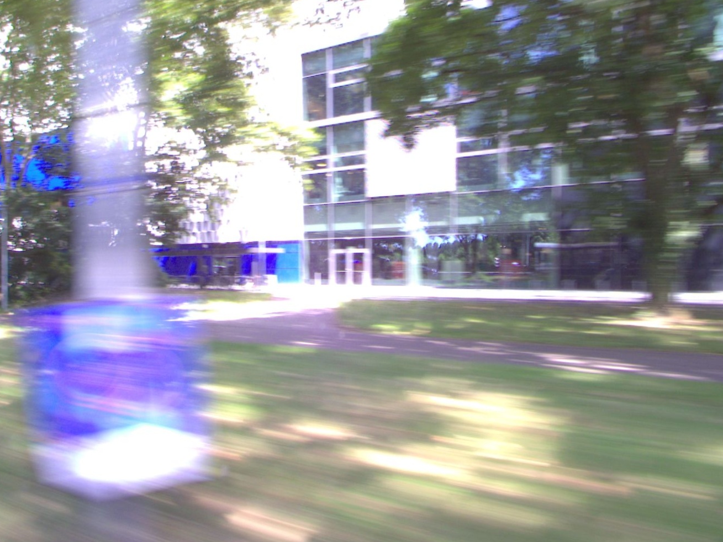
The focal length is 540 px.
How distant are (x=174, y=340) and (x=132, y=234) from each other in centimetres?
57

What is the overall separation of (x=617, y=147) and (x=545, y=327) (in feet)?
22.6

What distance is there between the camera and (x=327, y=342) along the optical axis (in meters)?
11.8

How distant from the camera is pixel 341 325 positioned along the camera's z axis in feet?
51.6

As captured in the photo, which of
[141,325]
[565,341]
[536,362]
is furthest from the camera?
[565,341]

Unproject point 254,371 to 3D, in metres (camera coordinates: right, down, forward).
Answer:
(-1.42, 1.28, 7.07)

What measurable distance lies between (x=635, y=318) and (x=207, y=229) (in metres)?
29.8

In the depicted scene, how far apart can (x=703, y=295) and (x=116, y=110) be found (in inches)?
1107

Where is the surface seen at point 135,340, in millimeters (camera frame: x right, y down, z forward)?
(-1068, 314, 2459)

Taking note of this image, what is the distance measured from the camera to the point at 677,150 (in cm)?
1616

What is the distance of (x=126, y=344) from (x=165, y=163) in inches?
979

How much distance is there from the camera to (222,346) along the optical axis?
988 cm

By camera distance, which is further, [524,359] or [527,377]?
[524,359]

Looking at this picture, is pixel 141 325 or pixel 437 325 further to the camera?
pixel 437 325

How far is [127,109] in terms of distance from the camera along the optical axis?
8.47 ft

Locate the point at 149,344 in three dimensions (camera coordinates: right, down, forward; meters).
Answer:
(-1.00, 0.34, 2.47)

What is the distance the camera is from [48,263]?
90.6 ft

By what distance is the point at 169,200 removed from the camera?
937 inches

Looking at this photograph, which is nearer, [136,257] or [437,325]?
[136,257]

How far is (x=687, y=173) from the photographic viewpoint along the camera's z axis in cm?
1792

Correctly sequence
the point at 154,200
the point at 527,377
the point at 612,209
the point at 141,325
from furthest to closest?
the point at 154,200
the point at 612,209
the point at 527,377
the point at 141,325

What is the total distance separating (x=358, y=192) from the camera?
45.8m

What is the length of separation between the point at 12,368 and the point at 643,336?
1267 cm
